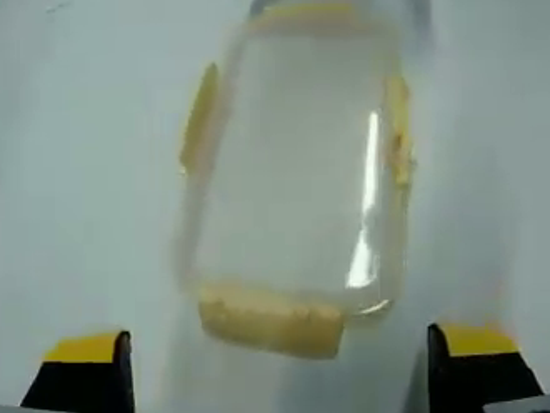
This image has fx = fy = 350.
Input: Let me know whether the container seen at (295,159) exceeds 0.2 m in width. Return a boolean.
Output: False
